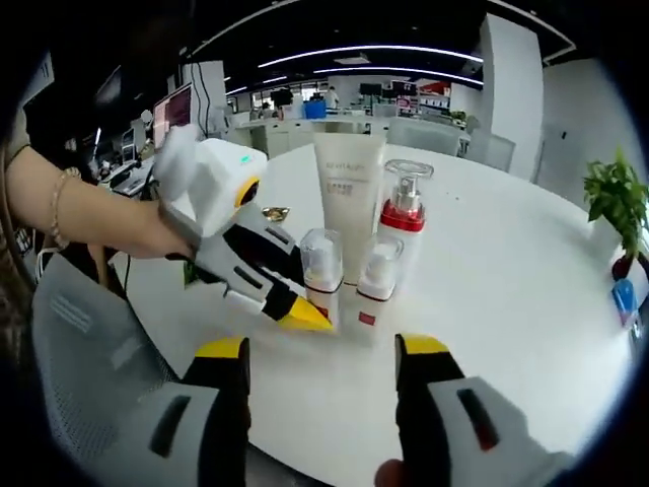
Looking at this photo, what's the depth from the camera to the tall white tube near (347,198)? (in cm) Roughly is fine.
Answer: 18 centimeters
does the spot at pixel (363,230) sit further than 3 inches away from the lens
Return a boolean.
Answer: true
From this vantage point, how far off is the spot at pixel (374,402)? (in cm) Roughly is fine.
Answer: 15 centimeters
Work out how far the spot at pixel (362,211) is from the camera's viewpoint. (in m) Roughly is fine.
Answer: 0.18 meters
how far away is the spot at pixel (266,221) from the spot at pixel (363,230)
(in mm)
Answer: 93 millimeters
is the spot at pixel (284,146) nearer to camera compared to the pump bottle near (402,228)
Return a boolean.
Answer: false
